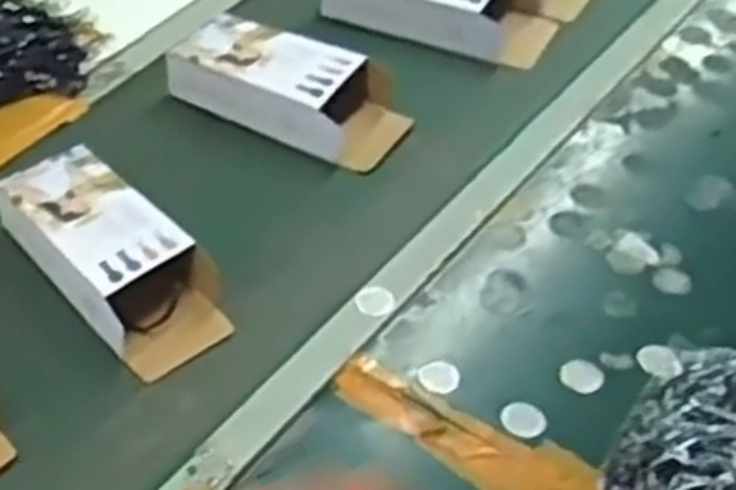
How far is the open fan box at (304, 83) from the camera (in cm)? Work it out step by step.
Edge pixels: (181, 43), (406, 136)
Real size ≈ 25.3 cm
Apparent size = √((406 − 181)² + (136 − 43)²) = 243 px
Focal length ≈ 1080 px
Depth = focal length × real size ÷ apparent size = 1080 × 25.3 ÷ 243 = 112.4 cm
